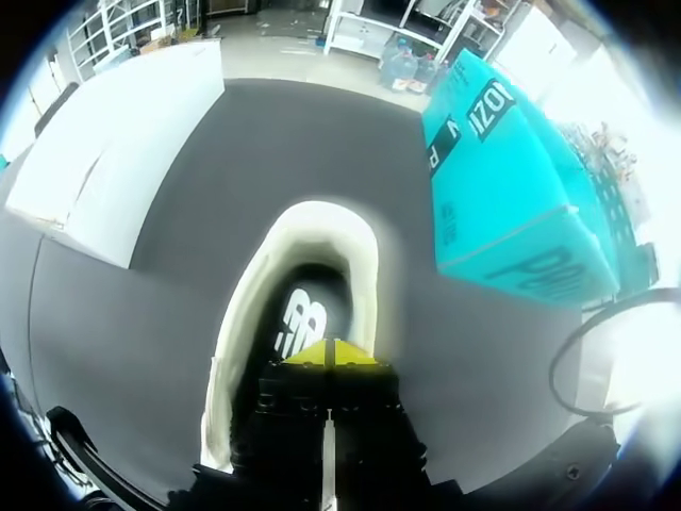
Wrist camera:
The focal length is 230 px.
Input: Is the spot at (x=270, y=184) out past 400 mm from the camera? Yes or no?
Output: no
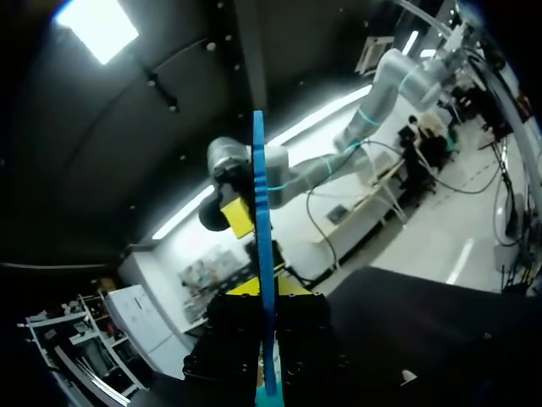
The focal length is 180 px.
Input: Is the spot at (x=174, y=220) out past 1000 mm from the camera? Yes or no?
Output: yes
